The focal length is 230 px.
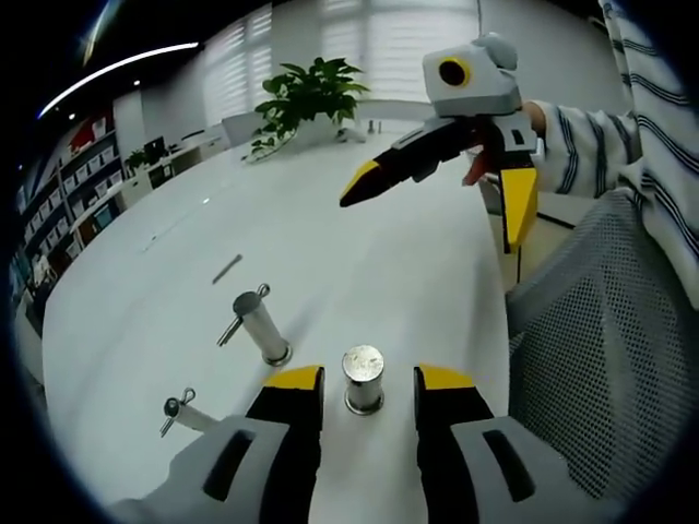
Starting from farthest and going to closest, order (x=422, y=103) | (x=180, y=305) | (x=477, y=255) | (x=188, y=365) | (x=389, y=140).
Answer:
(x=422, y=103) → (x=389, y=140) → (x=477, y=255) → (x=180, y=305) → (x=188, y=365)

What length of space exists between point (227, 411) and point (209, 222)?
0.339 meters

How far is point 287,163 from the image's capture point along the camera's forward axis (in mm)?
587

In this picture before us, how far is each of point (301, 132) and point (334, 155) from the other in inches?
8.49

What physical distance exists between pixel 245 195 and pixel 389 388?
44.8cm

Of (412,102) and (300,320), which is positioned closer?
(300,320)

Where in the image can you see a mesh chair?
[612,361]

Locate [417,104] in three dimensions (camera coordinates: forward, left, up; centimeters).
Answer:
(183.8, -52.3, 161.8)

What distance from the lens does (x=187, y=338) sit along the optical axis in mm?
170

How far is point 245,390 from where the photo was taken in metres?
0.142

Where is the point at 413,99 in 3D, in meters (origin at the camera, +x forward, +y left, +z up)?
(1.817, -0.478, 1.658)

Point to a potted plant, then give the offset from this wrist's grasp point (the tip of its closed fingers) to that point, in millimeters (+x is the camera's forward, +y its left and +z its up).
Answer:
(305,94), offset (492, 207, 648)

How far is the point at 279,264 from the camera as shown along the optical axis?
25.2 cm

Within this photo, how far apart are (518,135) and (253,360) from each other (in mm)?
257

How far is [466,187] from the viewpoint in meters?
0.437

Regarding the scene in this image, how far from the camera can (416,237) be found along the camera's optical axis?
0.289m

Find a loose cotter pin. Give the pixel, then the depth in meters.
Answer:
(227,270), 0.246 meters

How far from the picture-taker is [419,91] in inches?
68.33

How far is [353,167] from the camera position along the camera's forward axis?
52.1 cm

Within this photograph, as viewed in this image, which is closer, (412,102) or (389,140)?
(389,140)
